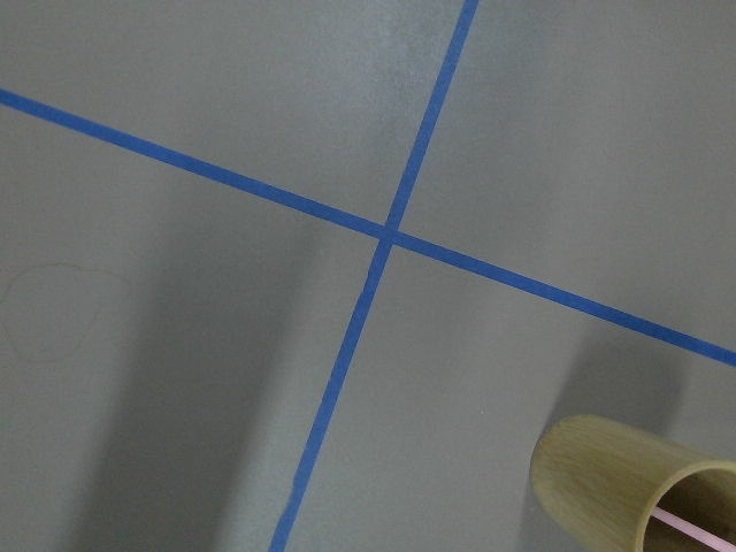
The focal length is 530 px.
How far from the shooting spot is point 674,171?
0.399m

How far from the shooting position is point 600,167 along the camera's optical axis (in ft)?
1.295

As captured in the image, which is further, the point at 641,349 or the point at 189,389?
the point at 641,349

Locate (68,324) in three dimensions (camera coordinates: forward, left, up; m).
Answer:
(0.357, 0.203, -0.034)

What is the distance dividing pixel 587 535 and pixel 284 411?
199 millimetres

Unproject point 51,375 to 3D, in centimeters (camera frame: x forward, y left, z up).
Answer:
(35.4, 21.2, -6.8)

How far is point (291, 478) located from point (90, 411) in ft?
0.465

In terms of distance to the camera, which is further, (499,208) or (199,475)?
(499,208)

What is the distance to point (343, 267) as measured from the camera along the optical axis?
1.229 feet

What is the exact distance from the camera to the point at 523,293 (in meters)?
0.383

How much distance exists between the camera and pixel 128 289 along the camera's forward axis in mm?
362

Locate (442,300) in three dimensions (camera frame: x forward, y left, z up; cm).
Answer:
(37.8, -5.2, -1.9)

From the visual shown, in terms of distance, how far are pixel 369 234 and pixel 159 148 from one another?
158 millimetres

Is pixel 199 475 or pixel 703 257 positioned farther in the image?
pixel 703 257

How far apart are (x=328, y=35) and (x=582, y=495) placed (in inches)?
13.61

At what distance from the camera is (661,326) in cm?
39.0

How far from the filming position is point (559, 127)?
39.4 cm

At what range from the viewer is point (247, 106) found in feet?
1.237

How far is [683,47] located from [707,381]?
25.3 centimetres

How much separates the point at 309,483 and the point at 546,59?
35.1 centimetres

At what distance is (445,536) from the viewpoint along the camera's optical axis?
1.203ft
